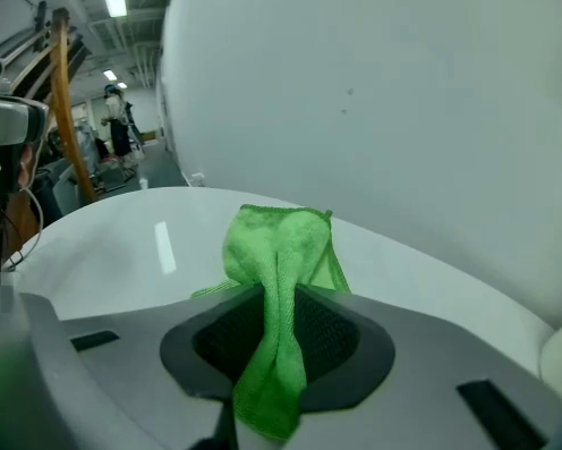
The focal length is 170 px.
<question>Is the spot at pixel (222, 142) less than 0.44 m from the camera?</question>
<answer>No</answer>
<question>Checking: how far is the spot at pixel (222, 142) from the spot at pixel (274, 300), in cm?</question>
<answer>61.1 cm</answer>
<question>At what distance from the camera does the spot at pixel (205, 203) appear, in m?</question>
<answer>0.248 m</answer>
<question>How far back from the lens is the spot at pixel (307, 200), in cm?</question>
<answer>33.2 cm</answer>
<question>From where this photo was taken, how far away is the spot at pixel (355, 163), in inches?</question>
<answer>8.9 in</answer>
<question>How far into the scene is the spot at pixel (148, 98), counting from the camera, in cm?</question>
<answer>259.5 cm</answer>
